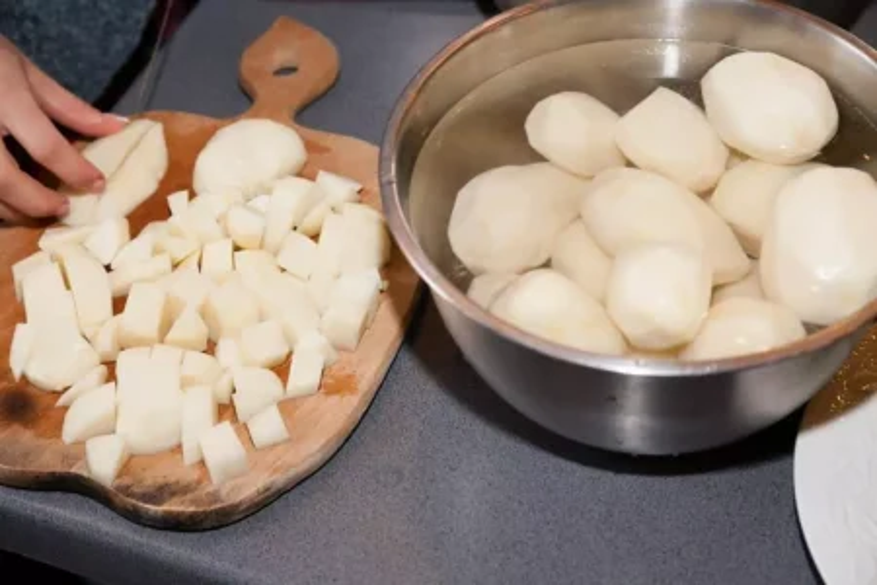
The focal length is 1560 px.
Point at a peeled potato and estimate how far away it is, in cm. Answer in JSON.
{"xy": [659, 219], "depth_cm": 79.9}
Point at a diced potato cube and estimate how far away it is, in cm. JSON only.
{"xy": [86, 287], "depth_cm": 91.8}
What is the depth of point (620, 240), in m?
0.804
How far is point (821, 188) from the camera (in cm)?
77.9
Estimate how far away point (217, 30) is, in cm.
112.1
